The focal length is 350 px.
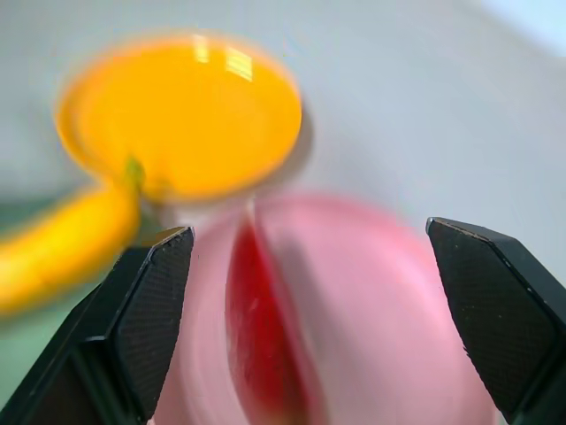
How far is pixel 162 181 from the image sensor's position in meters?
0.252

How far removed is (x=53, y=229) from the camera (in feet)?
0.620

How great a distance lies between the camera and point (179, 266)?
0.298 ft

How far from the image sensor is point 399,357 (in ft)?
0.666

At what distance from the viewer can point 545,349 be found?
0.199ft

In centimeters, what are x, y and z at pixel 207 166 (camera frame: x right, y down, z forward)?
(-5.4, -3.5, 26.7)

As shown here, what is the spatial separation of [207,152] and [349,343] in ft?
0.573

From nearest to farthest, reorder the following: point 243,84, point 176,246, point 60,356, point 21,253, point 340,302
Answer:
1. point 60,356
2. point 176,246
3. point 21,253
4. point 340,302
5. point 243,84

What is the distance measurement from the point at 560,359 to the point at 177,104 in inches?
12.34

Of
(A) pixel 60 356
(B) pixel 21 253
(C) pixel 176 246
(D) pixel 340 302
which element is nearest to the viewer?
(A) pixel 60 356

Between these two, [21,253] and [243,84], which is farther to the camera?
[243,84]

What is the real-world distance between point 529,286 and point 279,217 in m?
0.182

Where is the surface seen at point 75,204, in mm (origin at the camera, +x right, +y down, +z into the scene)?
(-117, -5, 201)

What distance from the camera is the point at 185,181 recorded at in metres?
0.256

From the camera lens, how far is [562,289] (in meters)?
0.064

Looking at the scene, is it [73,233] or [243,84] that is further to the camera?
[243,84]

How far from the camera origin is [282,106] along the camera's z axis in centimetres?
30.9

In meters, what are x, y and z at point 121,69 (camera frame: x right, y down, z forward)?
(-0.143, -0.131, 0.317)

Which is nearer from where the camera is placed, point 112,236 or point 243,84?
point 112,236

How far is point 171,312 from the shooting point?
82 millimetres

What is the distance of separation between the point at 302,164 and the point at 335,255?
0.282ft

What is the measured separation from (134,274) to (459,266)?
0.075 m

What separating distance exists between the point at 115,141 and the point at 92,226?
10.6 cm
